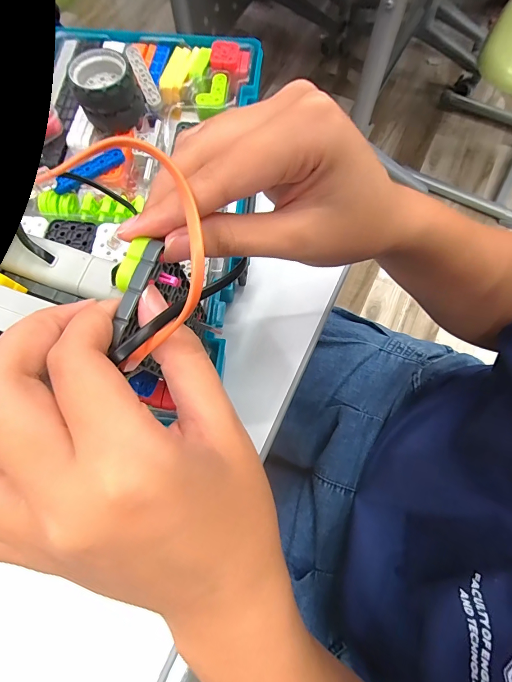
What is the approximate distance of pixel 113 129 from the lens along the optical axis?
0.282 metres

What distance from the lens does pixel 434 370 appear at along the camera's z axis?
40.8cm

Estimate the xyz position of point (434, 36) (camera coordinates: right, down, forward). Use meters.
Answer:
(0.563, -0.962, 1.092)

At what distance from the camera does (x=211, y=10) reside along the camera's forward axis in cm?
90.5

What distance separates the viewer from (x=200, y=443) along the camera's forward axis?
12.4 cm

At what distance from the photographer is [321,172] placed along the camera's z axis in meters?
0.134

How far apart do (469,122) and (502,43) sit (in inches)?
16.06

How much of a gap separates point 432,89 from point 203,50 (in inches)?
50.28

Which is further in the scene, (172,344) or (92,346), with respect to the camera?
(172,344)

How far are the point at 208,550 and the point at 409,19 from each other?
1.396 metres

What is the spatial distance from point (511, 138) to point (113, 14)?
1543mm

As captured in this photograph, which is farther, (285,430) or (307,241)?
(285,430)

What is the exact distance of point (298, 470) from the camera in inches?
16.77

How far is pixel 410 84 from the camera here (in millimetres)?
1199

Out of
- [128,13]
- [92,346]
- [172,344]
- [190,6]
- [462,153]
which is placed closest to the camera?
[92,346]

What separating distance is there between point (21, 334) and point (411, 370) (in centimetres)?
39.4

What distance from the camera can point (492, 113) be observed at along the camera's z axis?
1092 mm

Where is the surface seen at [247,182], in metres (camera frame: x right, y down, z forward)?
(-0.003, -0.060, 0.131)

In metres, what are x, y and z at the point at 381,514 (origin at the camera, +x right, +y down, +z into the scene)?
(0.100, 0.138, 0.274)

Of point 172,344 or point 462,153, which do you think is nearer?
point 172,344

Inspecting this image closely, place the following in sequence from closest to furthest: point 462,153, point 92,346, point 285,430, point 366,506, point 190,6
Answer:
point 92,346 → point 366,506 → point 285,430 → point 190,6 → point 462,153

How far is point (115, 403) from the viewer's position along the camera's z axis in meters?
0.099

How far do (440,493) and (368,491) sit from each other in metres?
0.065
